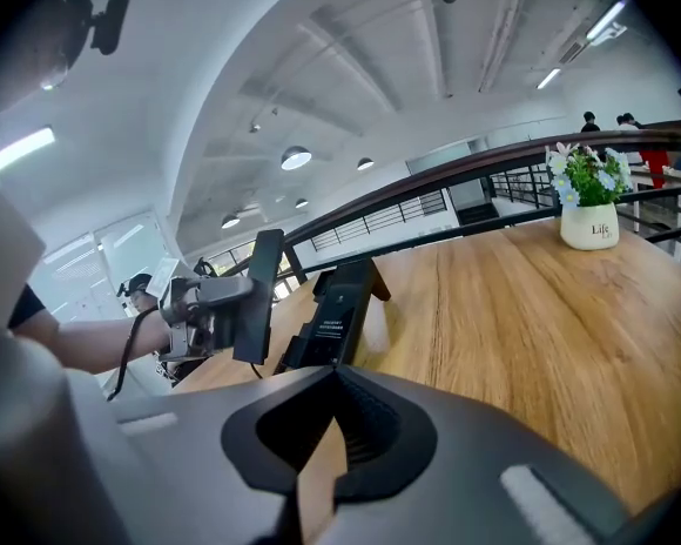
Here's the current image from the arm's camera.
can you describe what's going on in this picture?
it's a wide, fisheye view over a wooden table in a bright white room, with a gripper's jaws in the foreground. a dark stand sits on the table next to another gripper-like device by someone's arm, and there's a pot of flowers on the right. a dark railing runs behind the table, with a few people in the background.

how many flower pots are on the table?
just one

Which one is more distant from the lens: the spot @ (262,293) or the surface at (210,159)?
That's the surface at (210,159).

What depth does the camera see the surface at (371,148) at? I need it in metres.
Approximately 4.82 m.

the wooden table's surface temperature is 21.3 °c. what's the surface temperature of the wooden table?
the wooden table's surface is at 21.3 °c.

